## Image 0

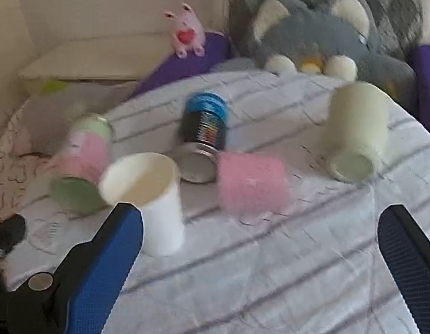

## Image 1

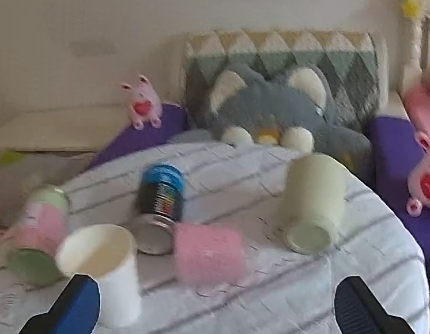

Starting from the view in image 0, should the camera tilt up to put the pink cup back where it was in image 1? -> yes
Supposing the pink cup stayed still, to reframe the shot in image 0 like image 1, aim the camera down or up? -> up
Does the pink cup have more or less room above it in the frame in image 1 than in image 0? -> more
